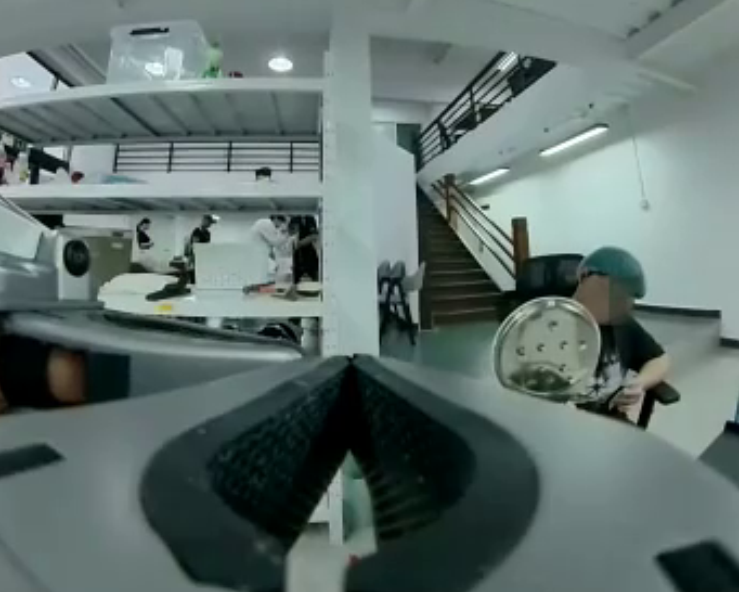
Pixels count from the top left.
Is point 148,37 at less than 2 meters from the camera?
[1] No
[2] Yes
2
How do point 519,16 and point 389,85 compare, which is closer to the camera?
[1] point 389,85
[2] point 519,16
2
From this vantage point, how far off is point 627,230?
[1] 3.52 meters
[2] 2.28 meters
1
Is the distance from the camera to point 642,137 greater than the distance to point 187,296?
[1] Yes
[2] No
1
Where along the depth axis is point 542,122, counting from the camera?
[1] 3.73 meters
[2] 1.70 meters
1
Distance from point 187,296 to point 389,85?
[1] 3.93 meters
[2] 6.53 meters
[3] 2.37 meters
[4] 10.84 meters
2
